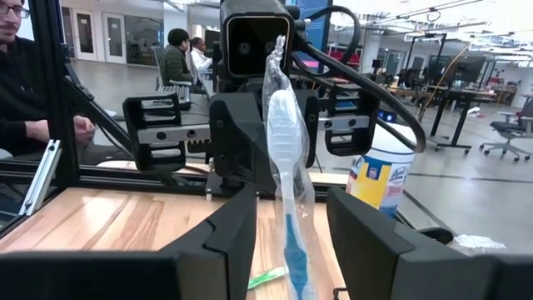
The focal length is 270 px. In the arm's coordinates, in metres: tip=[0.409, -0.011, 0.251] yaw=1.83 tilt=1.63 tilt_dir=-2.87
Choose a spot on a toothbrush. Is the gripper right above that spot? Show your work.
Toothbrush: pixel (286, 158)
Spot straight below the gripper: (292, 197)
Gap right in the image ≈ -0.004 m
Gap up in the image ≈ 0.005 m
Image right, in the arm's axes = (cos(yaw), sin(yaw)) = (cos(1.83), sin(1.83)) = (-0.256, 0.967)
Image up, in the arm's axes = (-sin(yaw), cos(yaw)) = (-0.967, -0.256)
Move = gap right · image right + gap up · image up = -0.004 · (-0.256, 0.967) + 0.005 · (-0.967, -0.256) = (-0.004, -0.005) m
Goal = tip + move = (0.409, -0.011) + (-0.004, -0.005) = (0.405, -0.016) m
Distance to move = √((-0.004)² + (-0.005)²) = 0.006 m
Lined up (within 0.02 m)? 0.006 < 0.02, so yes
